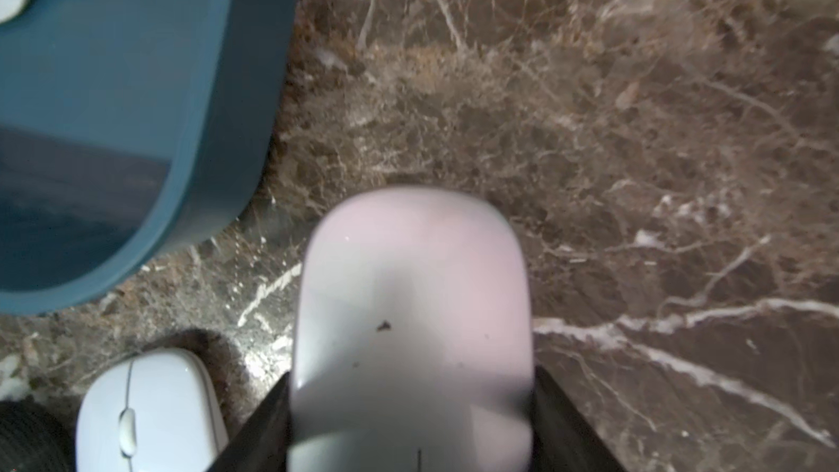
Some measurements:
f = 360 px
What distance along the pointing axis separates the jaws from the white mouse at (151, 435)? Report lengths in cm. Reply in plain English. Moving straight along its axis, the tool tip reaches the level of the white mouse at (151, 435) after 2 cm.
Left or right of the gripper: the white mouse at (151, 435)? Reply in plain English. To grasp the white mouse at (151, 435), the jaws have to slide left.
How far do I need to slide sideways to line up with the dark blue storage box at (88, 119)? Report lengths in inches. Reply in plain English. In the left-right direction, the dark blue storage box at (88, 119) is displaced from the claw by 6 in left.
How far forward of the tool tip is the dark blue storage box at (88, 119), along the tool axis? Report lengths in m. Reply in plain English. Depth-wise, along the approach, the dark blue storage box at (88, 119) lies in front of the fingers by 0.09 m.
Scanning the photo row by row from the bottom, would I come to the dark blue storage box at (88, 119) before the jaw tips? No.
